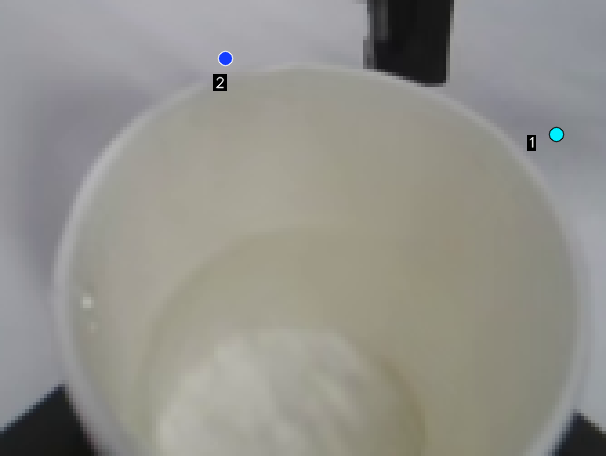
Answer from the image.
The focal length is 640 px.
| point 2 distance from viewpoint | 33.6 cm |
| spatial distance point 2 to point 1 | 17.0 cm |
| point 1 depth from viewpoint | 30.8 cm |
